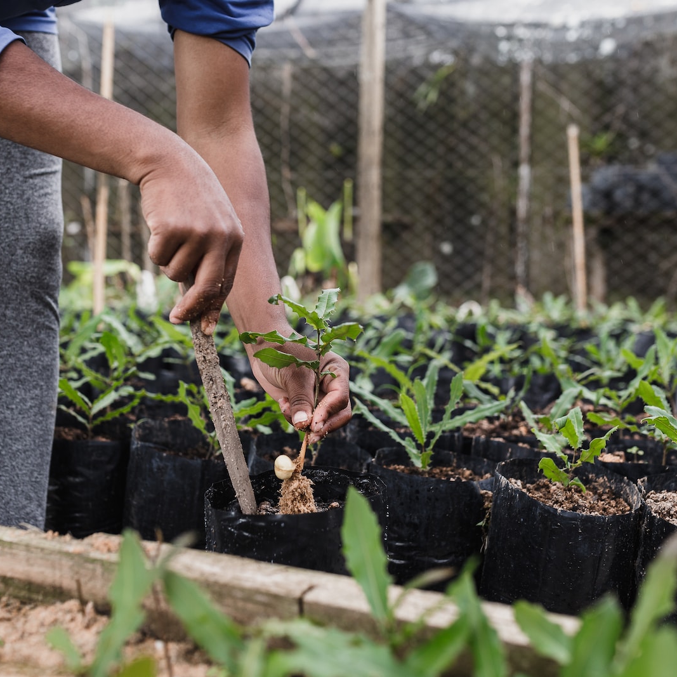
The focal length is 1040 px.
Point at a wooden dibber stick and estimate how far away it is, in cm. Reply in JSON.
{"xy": [223, 417], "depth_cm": 91.6}
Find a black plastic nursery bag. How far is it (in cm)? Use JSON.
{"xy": [289, 529], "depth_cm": 87.0}
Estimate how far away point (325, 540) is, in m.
0.881
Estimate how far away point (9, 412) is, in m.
1.177
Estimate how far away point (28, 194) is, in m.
1.170
